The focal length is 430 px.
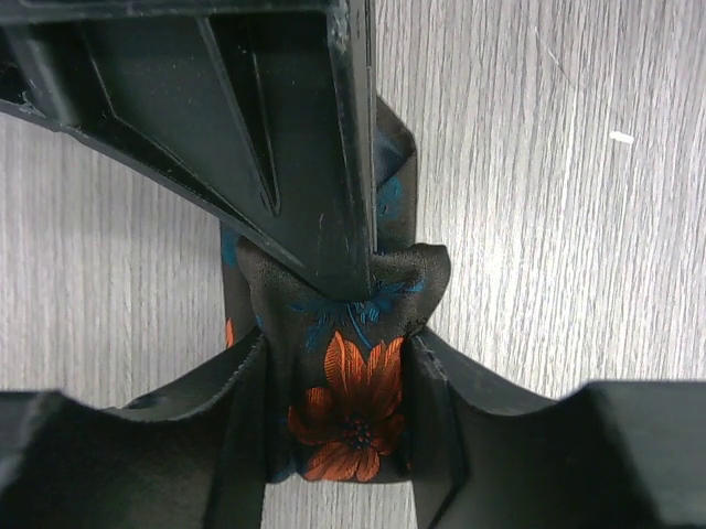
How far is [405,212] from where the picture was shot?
14.4 cm

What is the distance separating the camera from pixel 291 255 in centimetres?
11.2

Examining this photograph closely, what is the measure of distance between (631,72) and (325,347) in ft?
0.491

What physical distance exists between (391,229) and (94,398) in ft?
0.465

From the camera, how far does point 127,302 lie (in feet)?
0.569

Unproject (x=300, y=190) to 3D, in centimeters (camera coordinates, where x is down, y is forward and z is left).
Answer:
(-1.7, 9.9, 1.2)

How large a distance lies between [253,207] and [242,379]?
1.58 inches

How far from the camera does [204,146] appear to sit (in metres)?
0.095

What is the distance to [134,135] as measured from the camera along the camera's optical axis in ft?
0.313

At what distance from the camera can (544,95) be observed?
0.160 meters

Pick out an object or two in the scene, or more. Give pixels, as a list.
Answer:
- tie (354, 413)

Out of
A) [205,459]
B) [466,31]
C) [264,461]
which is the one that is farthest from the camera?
[466,31]

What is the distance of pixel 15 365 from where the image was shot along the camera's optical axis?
17.8 cm

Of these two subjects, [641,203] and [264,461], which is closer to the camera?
[264,461]

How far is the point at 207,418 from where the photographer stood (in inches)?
2.73

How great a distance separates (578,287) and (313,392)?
110 mm

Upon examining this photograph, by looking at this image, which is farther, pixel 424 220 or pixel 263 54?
pixel 424 220

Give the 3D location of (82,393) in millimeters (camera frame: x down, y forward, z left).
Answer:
(53, 177, 112)
